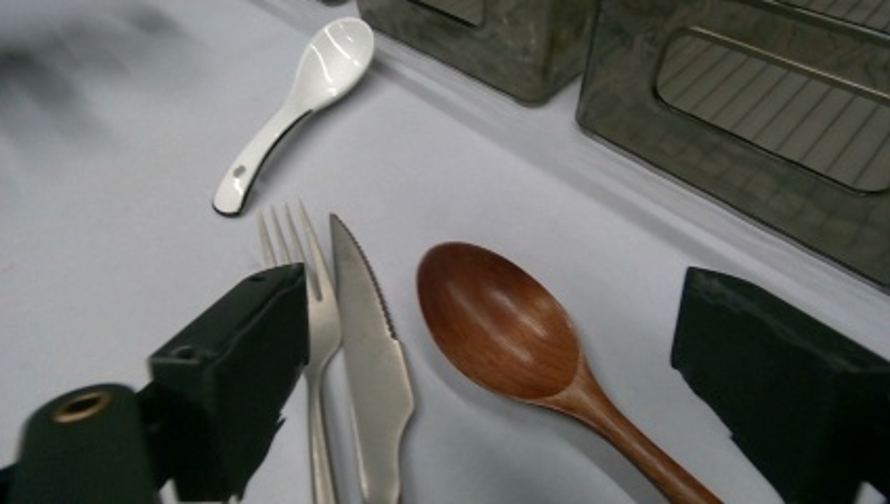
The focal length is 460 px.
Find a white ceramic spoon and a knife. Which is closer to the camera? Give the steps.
White ceramic spoon: at (334, 61), depth ≈ 24.8 cm
Knife: at (378, 379), depth ≈ 15.6 cm
Depths: 15.6 < 24.8
Closer: knife
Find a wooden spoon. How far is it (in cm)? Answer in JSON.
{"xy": [498, 322], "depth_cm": 15.4}
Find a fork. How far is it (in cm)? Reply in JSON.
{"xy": [320, 288], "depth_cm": 17.9}
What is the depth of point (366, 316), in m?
0.170
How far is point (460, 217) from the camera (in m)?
0.196
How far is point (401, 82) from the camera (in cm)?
25.7
